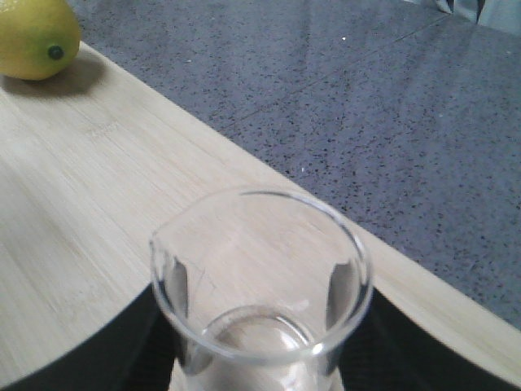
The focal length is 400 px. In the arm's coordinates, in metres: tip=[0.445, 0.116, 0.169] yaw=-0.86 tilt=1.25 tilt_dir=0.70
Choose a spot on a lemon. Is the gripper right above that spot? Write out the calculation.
Lemon: pixel (41, 36)
Where the gripper would land: (265, 329)
Offset right in the picture ≈ -0.124 m
Offset up in the picture ≈ 0.165 m
Picture right, in the arm's axes = (cos(yaw), sin(yaw)) = (cos(-0.86), sin(-0.86)) = (0.652, -0.758)
Picture up, in the arm's axes = (-sin(yaw), cos(yaw)) = (0.758, 0.652)
Move = offset right · picture right + offset up · picture up = -0.124 · (0.652, -0.758) + 0.165 · (0.758, 0.652) = (0.044, 0.202) m
Goal = tip + move = (0.445, 0.116) + (0.044, 0.202) = (0.489, 0.318) m
Distance to move = √(0.044² + 0.202²) = 0.207 m
Lined up (within 0.02 m)? 0.207 ≥ 0.02, so no
